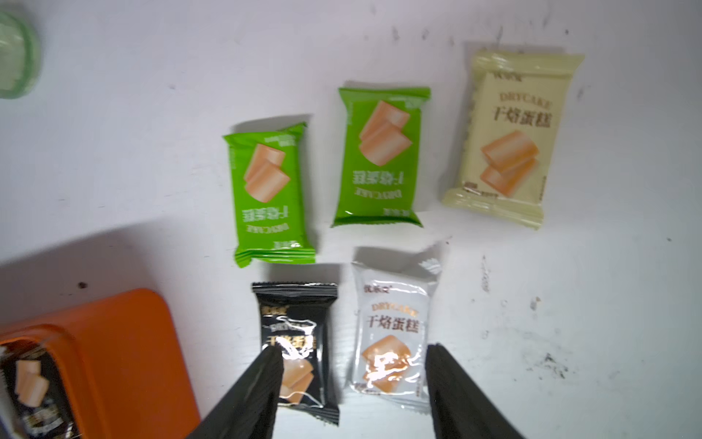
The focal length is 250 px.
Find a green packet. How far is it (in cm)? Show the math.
Pixel: (384, 121)
Opposite edges: (344, 155), (418, 159)
Size in the image = √((418 - 344)² + (159 - 155)²) = 74 px
True size ≈ 4.2 cm
Depth = focal length × true size / size in the image = 250 × 4.2 / 74 = 14.2 cm
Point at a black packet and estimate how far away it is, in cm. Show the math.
Pixel: (293, 304)
Opposite edges: (294, 282), (296, 409)
Size in the image = √((296 - 294)² + (409 - 282)²) = 127 px
True size ≈ 7.7 cm
Depth = focal length × true size / size in the image = 250 × 7.7 / 127 = 15.2 cm
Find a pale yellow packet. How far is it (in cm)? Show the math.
Pixel: (523, 83)
Opposite edges: (470, 120), (554, 141)
Size in the image = √((554 - 470)² + (141 - 120)²) = 87 px
True size ≈ 4.5 cm
Depth = focal length × true size / size in the image = 250 × 4.5 / 87 = 12.9 cm
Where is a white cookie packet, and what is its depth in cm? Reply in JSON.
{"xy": [388, 374], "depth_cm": 14.8}
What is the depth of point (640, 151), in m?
0.141
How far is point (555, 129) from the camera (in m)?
0.131
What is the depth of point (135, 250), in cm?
17.7
